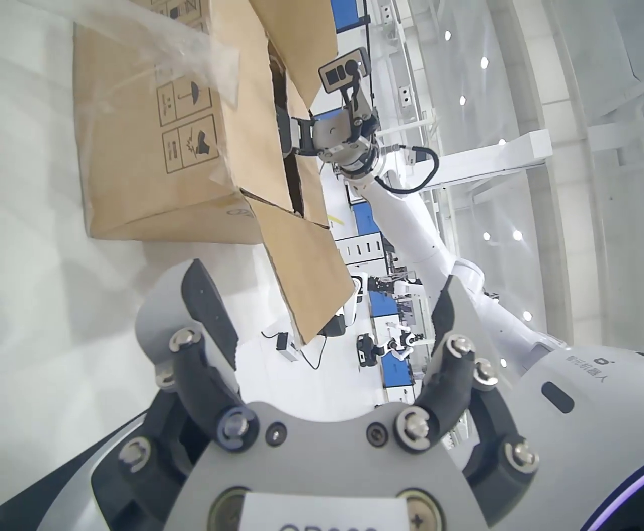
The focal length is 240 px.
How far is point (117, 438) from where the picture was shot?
0.659ft

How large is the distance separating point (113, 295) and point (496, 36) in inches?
320.60

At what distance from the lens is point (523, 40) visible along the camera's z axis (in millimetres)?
4238

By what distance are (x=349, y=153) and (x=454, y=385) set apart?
31.6 centimetres

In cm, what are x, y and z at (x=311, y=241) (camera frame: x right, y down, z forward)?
(-2.1, -3.0, 29.5)

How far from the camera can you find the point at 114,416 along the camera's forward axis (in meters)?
0.202

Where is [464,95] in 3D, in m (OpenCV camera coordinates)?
(3.258, -4.123, 5.579)

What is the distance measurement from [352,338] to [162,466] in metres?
4.466

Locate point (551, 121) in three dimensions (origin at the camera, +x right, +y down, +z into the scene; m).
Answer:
(4.474, -2.891, 4.444)

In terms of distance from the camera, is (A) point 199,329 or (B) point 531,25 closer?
(A) point 199,329

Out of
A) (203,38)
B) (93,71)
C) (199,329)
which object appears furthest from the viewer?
(93,71)

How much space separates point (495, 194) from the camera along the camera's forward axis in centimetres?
618.0

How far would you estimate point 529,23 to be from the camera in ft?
13.639

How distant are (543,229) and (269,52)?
701.4cm

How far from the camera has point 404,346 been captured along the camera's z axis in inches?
211.29

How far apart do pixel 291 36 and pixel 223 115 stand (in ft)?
0.808

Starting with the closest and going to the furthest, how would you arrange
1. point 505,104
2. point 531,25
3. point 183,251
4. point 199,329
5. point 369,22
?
point 199,329 < point 183,251 < point 369,22 < point 531,25 < point 505,104

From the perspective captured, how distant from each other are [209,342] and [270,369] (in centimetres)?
170.1

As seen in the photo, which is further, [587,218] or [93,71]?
[587,218]

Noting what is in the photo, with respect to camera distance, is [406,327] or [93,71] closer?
[93,71]

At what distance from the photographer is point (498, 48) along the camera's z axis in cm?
506.6

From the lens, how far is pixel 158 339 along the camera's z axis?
0.082 m

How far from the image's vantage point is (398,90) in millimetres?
5891
